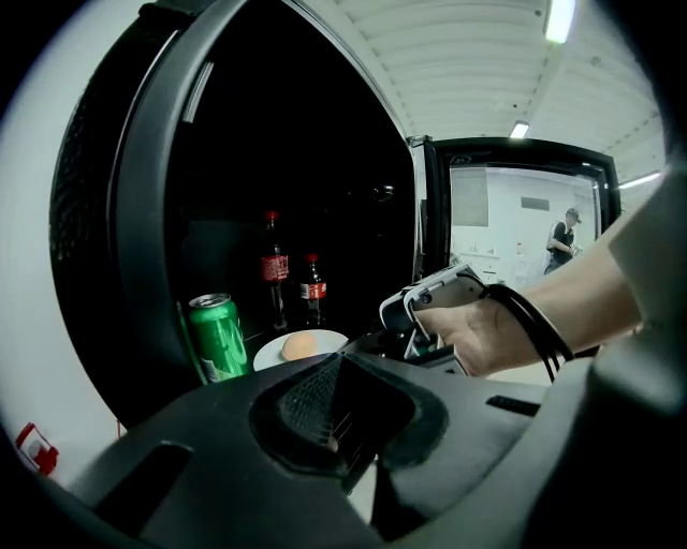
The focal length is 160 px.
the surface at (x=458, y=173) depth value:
3019 millimeters.
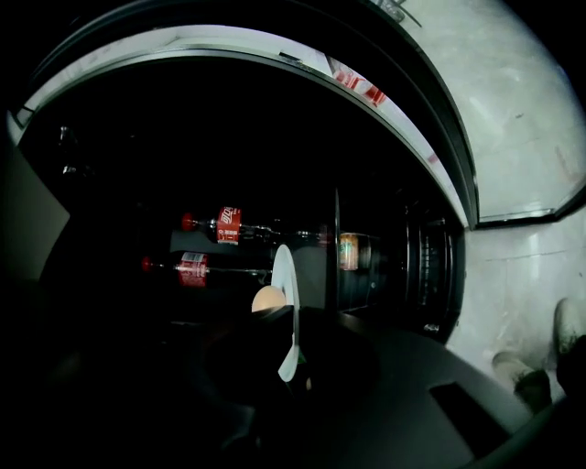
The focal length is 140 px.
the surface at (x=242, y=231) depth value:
207 millimeters.
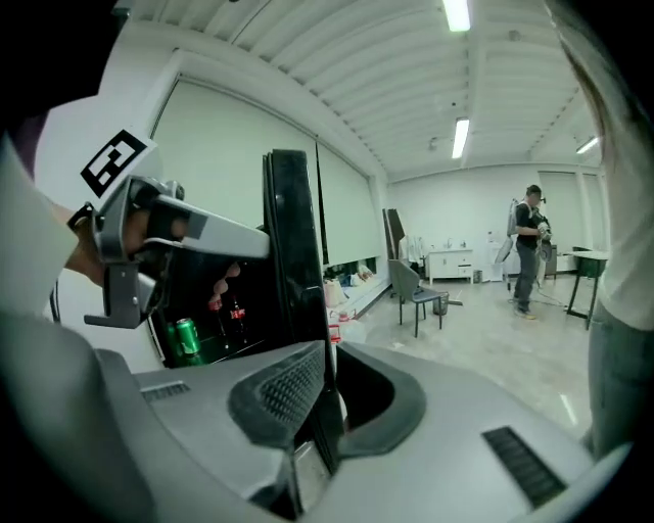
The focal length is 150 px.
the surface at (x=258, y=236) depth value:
133 millimeters.
